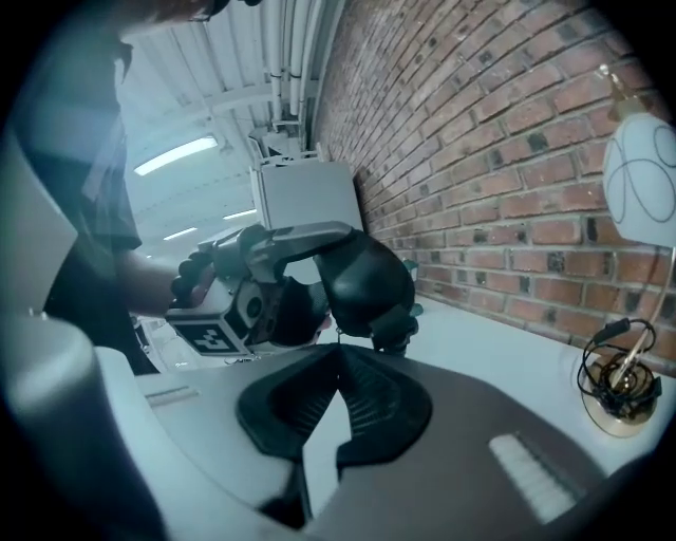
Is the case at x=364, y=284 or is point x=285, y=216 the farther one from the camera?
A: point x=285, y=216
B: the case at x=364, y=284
A
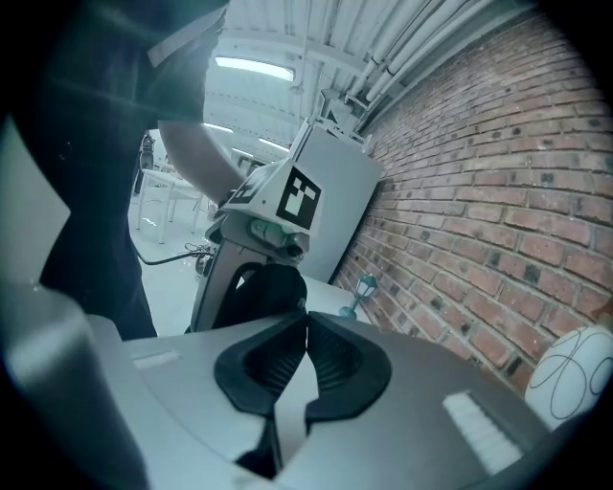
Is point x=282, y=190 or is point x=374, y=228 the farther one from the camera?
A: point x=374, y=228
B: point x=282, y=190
A
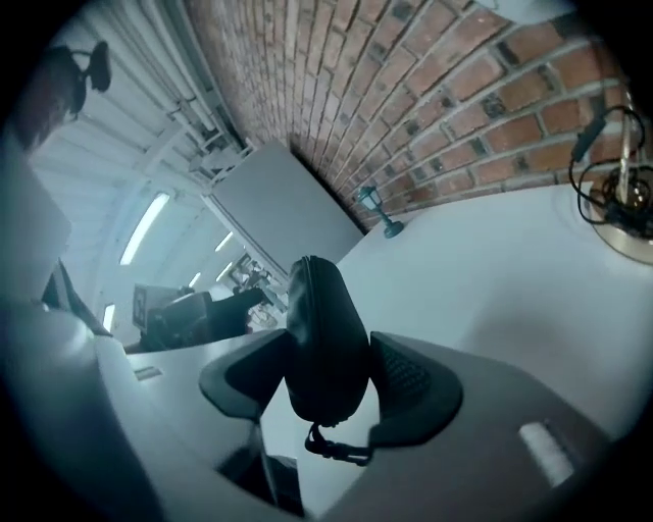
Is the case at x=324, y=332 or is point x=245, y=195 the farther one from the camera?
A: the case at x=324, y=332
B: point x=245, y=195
B
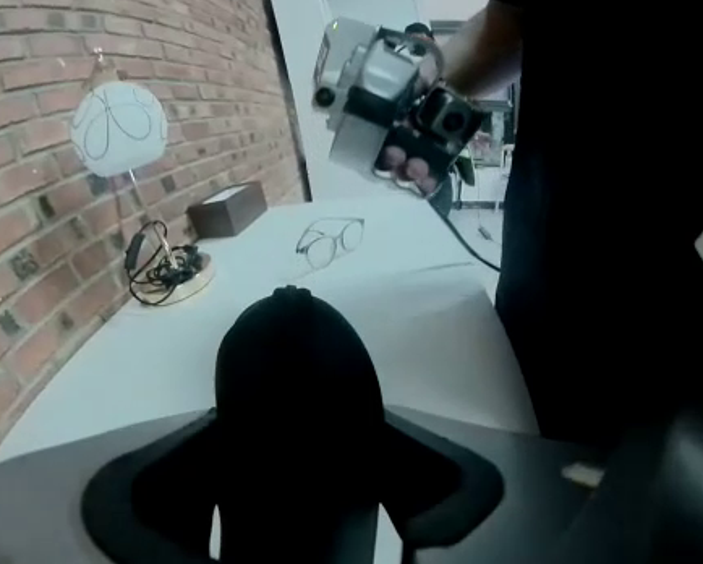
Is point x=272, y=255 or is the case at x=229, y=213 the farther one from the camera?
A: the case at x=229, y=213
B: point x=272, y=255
A
